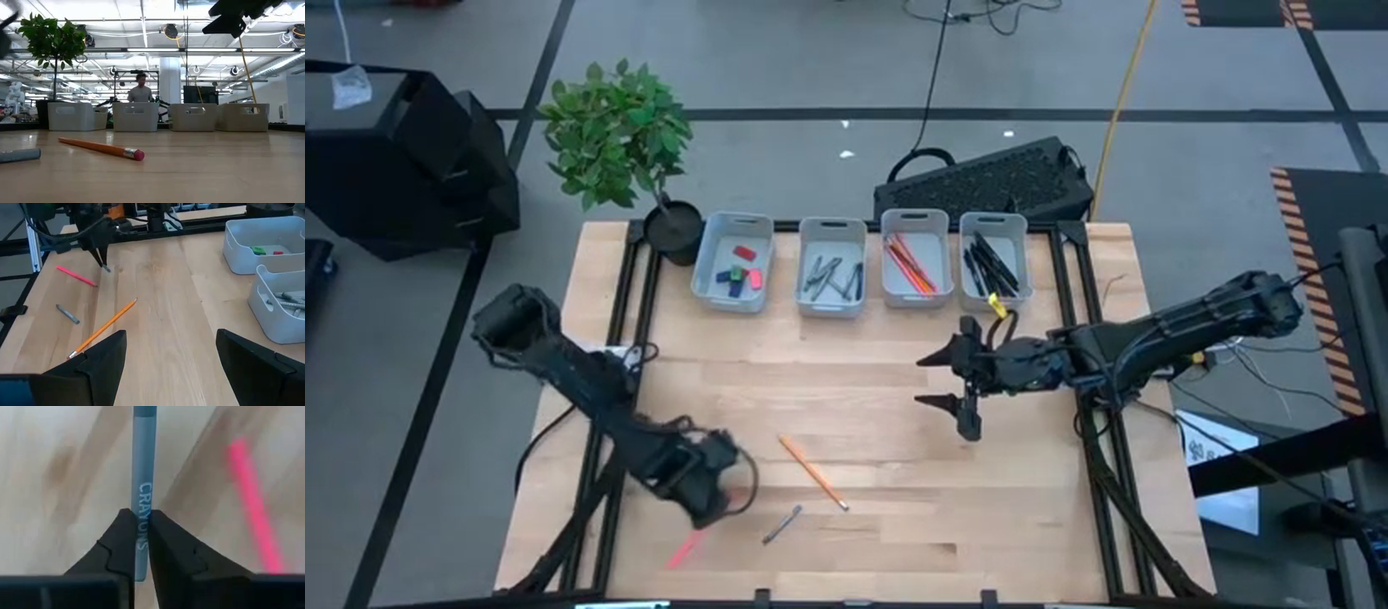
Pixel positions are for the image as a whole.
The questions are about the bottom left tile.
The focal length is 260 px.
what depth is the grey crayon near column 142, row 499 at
9.5 cm
